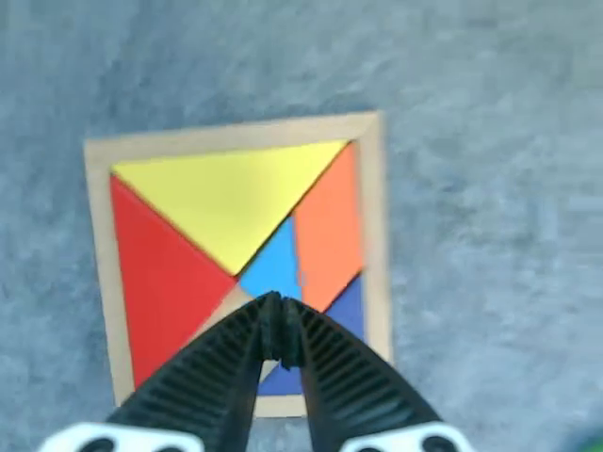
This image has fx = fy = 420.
### How far off is point (x=387, y=155) from whoever took this picture?
It's about 17.0 cm away.

### Compute the norm of the vector from point (x=387, y=155) to point (x=276, y=439).
About 13.2 cm, straight-line.

### What's the camera's distance to point (x=540, y=437)?
Estimated at 17.7 cm.

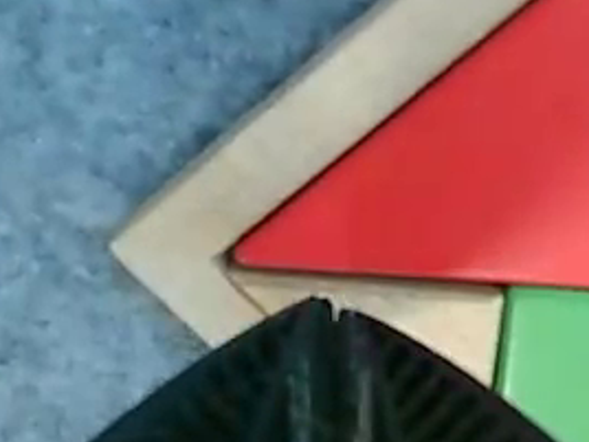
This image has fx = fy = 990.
### How far off is point (x=508, y=80) from whoever took this picture?
It's about 11.2 cm away.

### Compute the norm of the vector from point (x=36, y=344) to point (x=508, y=80).
About 7.6 cm, straight-line.

### What's the camera's distance to point (x=508, y=238)?
Estimated at 12.0 cm.

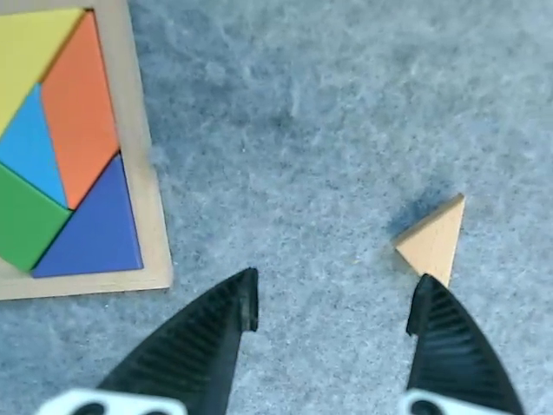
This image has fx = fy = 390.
### How far off is point (x=108, y=273) from whoever took this picture?
It's about 16.8 cm away.

### Compute the norm of the vector from point (x=267, y=29) to point (x=413, y=233).
About 9.9 cm, straight-line.

### What's the camera's distance to point (x=294, y=218)?
Estimated at 16.9 cm.

